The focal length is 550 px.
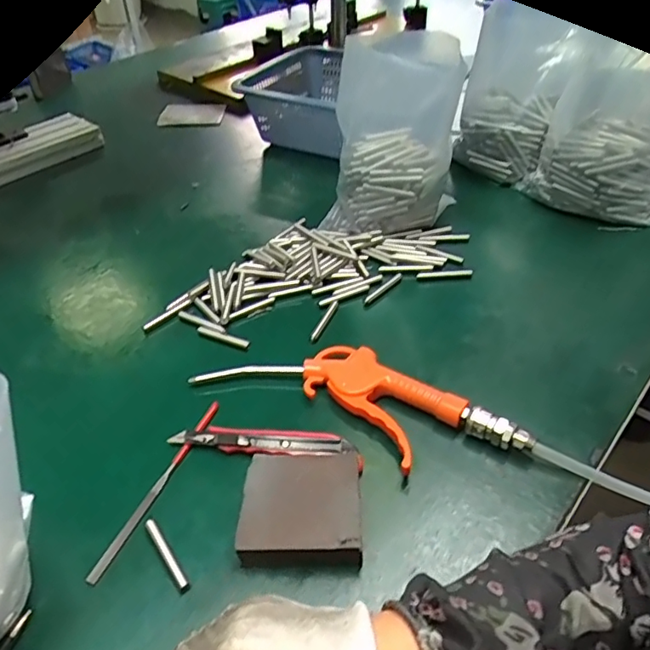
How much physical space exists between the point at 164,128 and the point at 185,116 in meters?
0.046

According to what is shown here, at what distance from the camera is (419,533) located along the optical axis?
379 mm

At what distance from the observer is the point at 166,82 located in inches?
45.71

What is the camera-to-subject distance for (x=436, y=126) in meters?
0.627

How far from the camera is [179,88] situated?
111.5 cm

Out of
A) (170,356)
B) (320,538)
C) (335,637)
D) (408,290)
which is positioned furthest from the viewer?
(408,290)

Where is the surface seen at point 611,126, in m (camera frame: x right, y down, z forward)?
(0.338, -0.235, 0.652)

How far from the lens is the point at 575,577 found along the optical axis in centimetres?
27.4

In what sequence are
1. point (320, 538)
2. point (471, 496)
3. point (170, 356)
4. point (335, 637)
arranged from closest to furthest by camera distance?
point (335, 637)
point (320, 538)
point (471, 496)
point (170, 356)

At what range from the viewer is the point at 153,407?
47.1 centimetres

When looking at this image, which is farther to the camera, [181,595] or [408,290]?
[408,290]

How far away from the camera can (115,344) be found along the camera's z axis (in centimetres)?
54.9

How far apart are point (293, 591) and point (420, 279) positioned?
0.355 metres

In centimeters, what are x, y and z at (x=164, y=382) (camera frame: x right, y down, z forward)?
(-14.3, 5.1, 49.2)

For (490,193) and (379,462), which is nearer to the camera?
(379,462)

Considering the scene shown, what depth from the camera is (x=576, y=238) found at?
2.319 feet

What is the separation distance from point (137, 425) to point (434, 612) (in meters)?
0.287

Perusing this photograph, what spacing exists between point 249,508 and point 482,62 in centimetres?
65.5

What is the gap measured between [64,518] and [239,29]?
52.59 inches

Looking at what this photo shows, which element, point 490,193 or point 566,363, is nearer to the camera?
point 566,363

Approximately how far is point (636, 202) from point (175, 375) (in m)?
0.568

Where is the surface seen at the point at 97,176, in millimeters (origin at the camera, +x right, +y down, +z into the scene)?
(-335, -219, 812)

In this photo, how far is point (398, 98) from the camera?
0.646 metres
